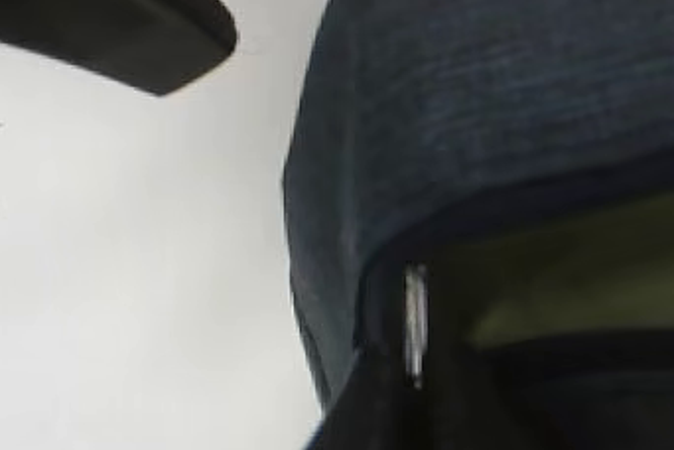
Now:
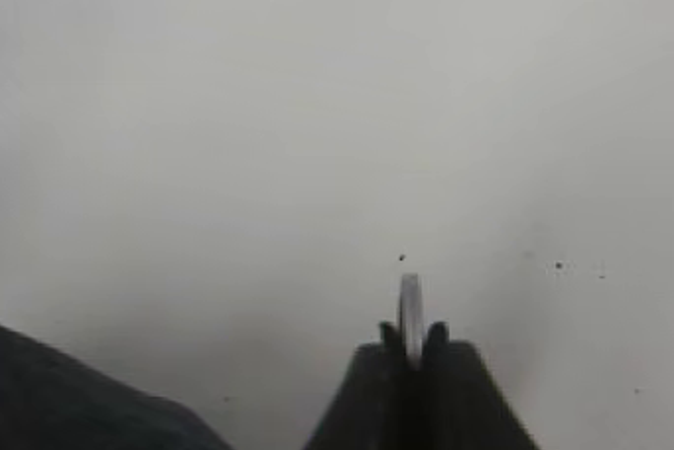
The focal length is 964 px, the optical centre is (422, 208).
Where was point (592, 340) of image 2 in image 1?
out of view
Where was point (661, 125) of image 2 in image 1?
out of view
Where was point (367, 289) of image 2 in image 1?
out of view
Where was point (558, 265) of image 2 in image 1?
out of view
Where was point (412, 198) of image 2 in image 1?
out of view
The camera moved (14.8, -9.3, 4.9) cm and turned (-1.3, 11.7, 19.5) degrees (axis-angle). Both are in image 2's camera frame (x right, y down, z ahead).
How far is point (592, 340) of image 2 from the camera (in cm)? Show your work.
In image 1: out of view, so can't triangulate
Depth by eye ≈ 29.8 cm
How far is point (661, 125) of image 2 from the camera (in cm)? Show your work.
In image 1: out of view, so can't triangulate
Depth by eye ≈ 33.1 cm
